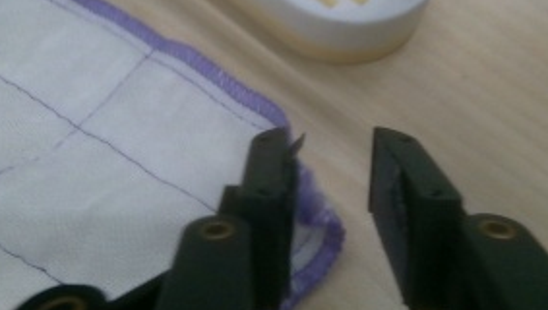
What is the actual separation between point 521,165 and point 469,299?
0.318ft

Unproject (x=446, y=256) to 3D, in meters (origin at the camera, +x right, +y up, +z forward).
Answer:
(0.030, -0.018, 0.073)

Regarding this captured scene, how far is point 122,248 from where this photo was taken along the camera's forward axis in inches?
5.37

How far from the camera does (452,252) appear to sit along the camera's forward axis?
0.072m

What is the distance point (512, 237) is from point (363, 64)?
10.4cm

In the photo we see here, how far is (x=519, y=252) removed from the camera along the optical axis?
6.1cm

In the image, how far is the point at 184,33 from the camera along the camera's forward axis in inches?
6.43

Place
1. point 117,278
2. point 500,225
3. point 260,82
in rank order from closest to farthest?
point 500,225, point 117,278, point 260,82

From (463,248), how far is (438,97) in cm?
9.8

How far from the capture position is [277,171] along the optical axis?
8.4cm

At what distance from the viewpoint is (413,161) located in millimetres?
83

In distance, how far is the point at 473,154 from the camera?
0.145 m

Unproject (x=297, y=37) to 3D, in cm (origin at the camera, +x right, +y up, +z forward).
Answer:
(0.9, 4.3, 15.1)

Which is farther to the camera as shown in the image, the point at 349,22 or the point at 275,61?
the point at 275,61

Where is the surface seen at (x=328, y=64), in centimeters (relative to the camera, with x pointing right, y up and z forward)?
(2.1, 3.4, 15.8)

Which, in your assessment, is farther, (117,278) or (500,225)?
(117,278)

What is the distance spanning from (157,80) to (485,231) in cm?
12.5

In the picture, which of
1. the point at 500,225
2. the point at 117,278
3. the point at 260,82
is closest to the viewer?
the point at 500,225

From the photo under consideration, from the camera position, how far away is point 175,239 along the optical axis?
137 millimetres

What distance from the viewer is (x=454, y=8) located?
16.6cm

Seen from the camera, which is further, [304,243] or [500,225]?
[304,243]

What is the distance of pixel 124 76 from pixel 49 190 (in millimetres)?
47
